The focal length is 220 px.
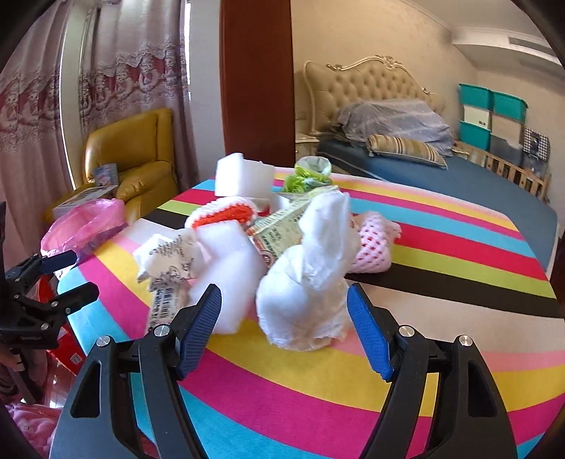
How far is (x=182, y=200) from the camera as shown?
43.7cm

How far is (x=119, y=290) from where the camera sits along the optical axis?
0.699ft

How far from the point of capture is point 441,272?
21.7 cm

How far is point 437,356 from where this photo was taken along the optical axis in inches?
2.35

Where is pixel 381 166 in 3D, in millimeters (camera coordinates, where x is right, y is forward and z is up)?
(566, 1143, 387)

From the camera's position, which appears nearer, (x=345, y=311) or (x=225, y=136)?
(x=345, y=311)

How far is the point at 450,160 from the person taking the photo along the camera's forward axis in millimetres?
1423

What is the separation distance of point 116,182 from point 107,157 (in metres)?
0.280

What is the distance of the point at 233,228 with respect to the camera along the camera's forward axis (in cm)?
19.0

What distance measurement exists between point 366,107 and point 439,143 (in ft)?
2.711

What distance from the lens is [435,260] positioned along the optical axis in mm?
236

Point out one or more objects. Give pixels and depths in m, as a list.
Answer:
- striped worktop [441,247]: 0.256 m

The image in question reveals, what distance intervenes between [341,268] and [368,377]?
0.095 m

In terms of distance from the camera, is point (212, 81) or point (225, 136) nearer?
point (225, 136)

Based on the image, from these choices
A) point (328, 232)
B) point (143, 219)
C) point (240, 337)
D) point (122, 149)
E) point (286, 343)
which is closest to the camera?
point (328, 232)

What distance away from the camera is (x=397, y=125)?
4.826 ft

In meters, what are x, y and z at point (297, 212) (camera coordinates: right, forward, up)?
(0.011, 0.194, 0.019)

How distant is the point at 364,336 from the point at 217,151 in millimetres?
1637
